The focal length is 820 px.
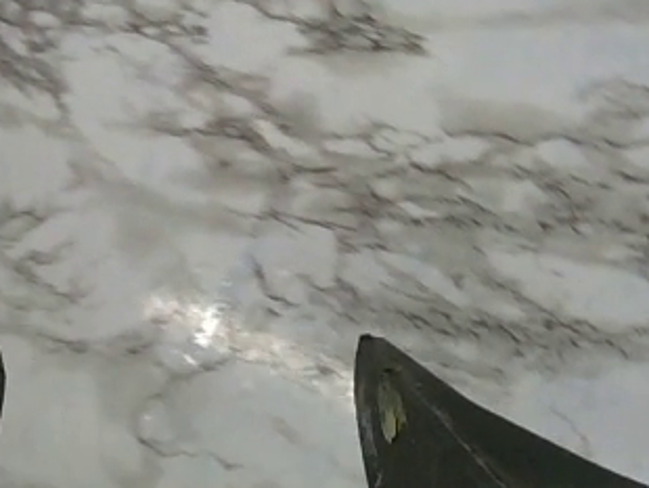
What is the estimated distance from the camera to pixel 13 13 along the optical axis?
0.50 m

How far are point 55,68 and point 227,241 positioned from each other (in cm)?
16.6

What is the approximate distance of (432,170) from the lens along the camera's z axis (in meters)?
0.39

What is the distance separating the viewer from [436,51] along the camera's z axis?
414 mm

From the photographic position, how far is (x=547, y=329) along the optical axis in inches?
13.87

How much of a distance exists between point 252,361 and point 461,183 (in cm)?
12.5

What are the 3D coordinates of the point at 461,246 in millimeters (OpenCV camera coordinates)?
(59, 1, 374)

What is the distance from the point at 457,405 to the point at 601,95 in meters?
0.31

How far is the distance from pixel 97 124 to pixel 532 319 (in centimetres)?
25.2

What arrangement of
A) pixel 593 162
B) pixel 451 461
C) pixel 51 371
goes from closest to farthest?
pixel 451 461, pixel 593 162, pixel 51 371

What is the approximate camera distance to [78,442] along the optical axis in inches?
15.03

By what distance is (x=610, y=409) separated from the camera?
0.34 m

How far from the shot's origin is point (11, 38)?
489 mm

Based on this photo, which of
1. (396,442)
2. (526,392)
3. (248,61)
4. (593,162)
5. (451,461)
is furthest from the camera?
(248,61)

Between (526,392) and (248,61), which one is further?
(248,61)

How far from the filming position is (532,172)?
1.243ft

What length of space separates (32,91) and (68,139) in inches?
1.84

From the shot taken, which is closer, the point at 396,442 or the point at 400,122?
the point at 396,442

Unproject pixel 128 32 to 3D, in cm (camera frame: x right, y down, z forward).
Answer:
(-11.3, -12.3, 46.7)

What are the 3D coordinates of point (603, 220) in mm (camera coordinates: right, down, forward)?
(116, -10, 364)

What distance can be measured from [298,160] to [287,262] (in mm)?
54

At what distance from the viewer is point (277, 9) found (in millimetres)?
447

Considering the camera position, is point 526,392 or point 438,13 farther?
point 438,13
